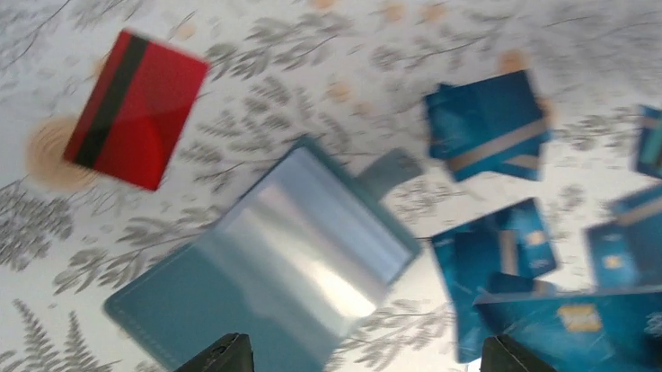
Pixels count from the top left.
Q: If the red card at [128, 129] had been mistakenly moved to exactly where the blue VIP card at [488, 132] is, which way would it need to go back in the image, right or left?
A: Left.
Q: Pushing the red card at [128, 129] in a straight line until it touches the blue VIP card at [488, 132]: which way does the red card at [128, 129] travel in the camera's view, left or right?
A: Right.
